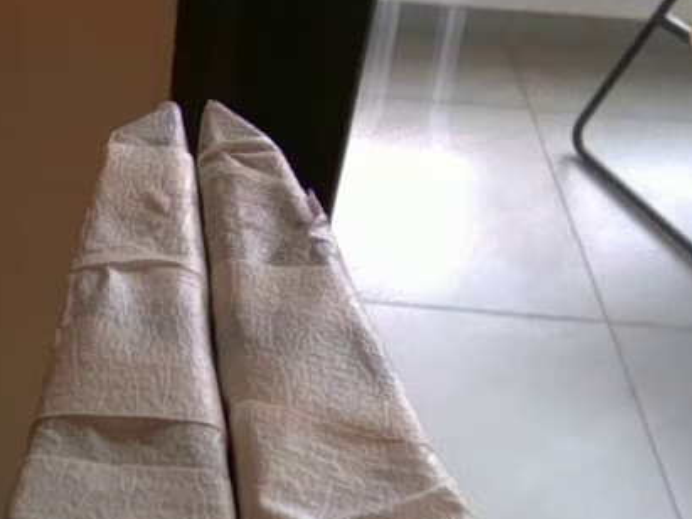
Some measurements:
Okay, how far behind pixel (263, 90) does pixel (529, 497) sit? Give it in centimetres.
78.9 cm.
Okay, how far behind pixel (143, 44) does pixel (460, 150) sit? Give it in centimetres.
141.4 cm.
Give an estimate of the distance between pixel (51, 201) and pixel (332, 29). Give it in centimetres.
21.8 cm.
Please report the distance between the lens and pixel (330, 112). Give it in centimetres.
75.4 cm.
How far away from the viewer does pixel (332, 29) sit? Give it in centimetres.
72.5 cm.
